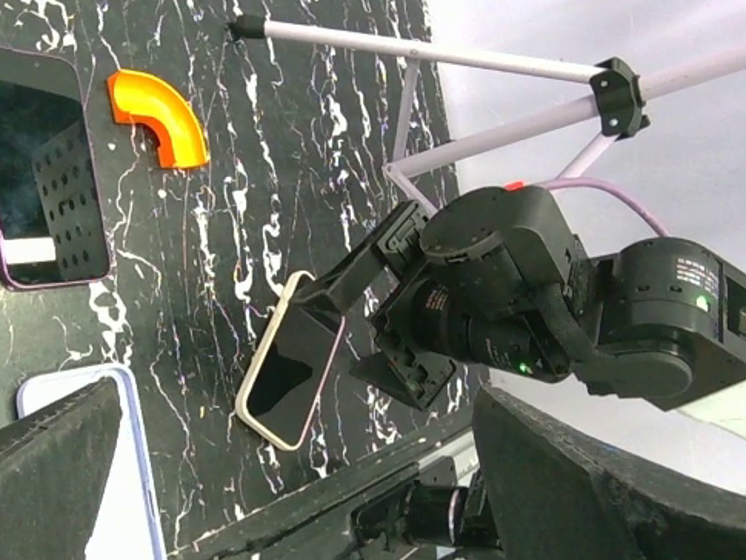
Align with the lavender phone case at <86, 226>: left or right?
left

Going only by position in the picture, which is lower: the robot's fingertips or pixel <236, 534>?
pixel <236, 534>

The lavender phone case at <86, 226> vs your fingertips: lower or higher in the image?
higher

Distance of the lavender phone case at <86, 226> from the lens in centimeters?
39.6 centimeters

